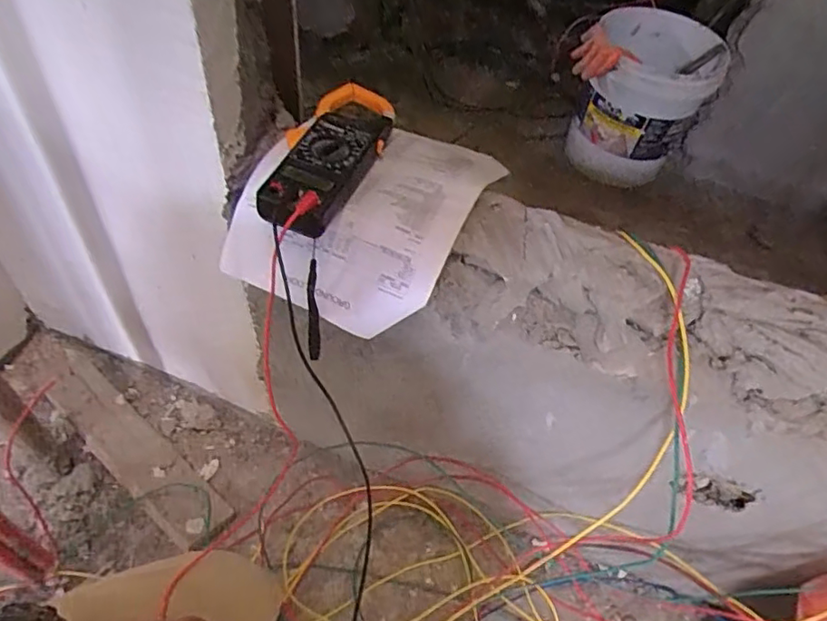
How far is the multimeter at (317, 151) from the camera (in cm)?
57.9
